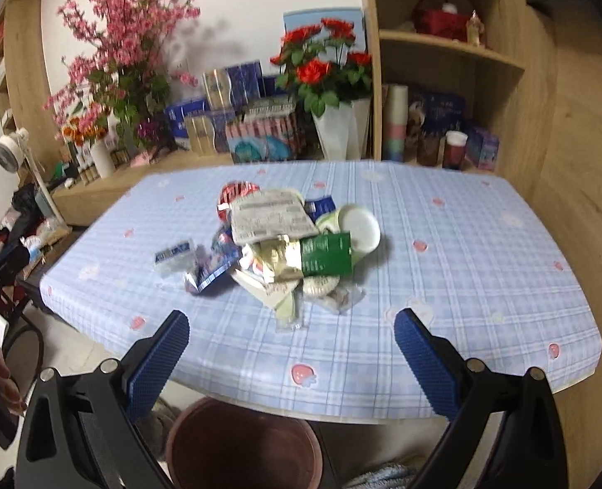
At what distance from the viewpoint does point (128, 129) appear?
95.4cm

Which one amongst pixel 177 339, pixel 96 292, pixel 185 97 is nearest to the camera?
pixel 177 339

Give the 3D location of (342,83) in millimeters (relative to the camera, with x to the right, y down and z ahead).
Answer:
(105, -396, 537)

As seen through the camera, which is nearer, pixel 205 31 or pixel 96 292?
pixel 96 292

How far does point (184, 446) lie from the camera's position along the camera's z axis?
0.318 m

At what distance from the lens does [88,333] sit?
322 mm

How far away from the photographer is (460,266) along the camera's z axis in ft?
1.139

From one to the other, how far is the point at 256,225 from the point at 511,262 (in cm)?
43.3

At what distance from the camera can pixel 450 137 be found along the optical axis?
1.924 ft

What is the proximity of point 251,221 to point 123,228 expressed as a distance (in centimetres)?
41.6

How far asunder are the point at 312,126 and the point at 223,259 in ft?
2.271

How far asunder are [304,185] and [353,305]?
338mm

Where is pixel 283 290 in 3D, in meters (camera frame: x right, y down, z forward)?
(-0.023, 0.061, 0.331)

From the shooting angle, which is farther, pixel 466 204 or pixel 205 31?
pixel 205 31

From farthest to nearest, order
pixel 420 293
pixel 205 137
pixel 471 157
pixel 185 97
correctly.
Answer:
pixel 185 97 > pixel 205 137 > pixel 471 157 > pixel 420 293

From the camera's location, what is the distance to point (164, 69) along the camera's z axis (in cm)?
87.0

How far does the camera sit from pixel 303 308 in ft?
1.070

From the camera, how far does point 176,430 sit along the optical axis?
312 mm

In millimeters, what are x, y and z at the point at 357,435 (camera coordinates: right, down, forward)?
(160, 527, 547)

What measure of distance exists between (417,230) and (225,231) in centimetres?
32.1

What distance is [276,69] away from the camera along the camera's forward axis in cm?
83.2

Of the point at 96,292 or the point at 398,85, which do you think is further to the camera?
the point at 398,85

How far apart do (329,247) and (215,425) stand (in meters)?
0.428
